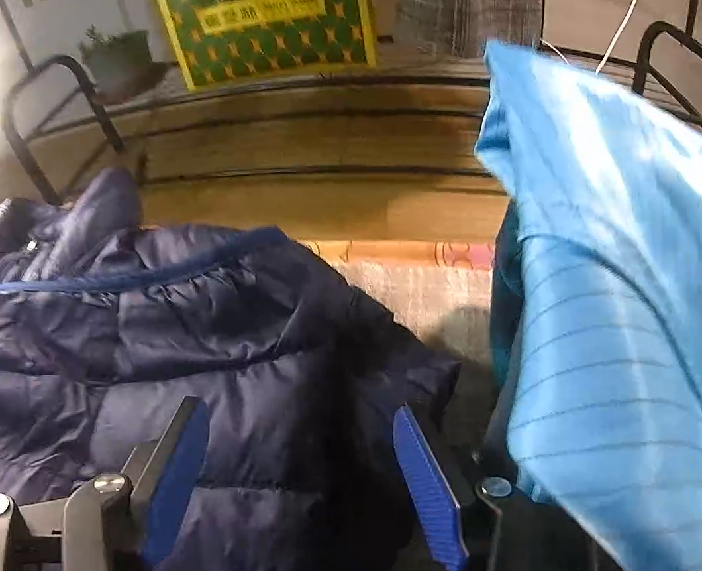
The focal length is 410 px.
how much further is the black metal rack at (59, 103) than the spot at pixel (385, 13) from the cam
(in cm) -> 19.0
What's the 3D distance the small potted plant at (119, 58) to the black metal rack at (59, 103) in cm? -> 25.2
What's the z-distance of the small potted plant at (119, 58) from the camera in cm? -> 64.9
So how far is the spot at pixel (53, 120) from the spot at pixel (253, 193) in cm? -> 56.5
Tell me how far into the scene the spot at pixel (253, 193) sits, measured from the camera. (in cm) -> 80.5
Taking 230 centimetres as the threshold, is the spot at pixel (164, 139) beyond it from the camera? -> no
Based on this photo, what's the distance between the spot at pixel (247, 159) and the spot at pixel (334, 129) in cm? -> 21.6
